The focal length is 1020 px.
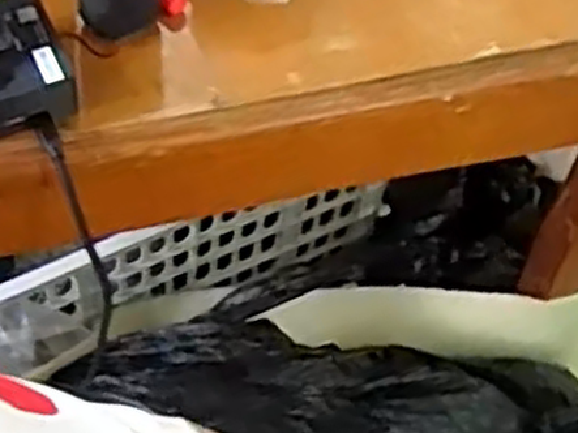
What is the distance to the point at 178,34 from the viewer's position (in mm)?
616

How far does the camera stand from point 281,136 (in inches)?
23.77

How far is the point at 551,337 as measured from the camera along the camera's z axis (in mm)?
970

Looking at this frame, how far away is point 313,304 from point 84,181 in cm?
41.6

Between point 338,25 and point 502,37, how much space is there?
9.9 centimetres

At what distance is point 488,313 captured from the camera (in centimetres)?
96.6

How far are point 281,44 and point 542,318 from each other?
1.539ft

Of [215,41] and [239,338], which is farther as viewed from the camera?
[239,338]

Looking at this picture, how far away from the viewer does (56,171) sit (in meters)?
0.568

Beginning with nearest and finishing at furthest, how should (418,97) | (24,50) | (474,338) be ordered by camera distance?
(24,50) → (418,97) → (474,338)

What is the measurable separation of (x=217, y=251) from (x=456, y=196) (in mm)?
280

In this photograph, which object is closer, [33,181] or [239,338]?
[33,181]

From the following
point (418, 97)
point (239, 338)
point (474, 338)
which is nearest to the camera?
point (418, 97)

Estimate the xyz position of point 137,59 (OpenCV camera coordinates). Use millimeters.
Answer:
(-90, -93, 599)

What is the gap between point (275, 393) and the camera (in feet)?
2.624

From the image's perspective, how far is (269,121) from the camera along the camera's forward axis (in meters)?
0.593

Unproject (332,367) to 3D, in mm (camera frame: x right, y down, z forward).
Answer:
(34, 120, 819)

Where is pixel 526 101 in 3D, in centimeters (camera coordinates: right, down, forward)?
(14.9, -7.3, 65.7)

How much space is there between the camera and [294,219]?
1059 millimetres

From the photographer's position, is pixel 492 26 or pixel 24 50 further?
pixel 492 26

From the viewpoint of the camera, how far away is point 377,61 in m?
0.614

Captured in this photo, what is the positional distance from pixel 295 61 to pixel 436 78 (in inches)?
3.33

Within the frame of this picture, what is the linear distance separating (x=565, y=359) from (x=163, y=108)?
545mm
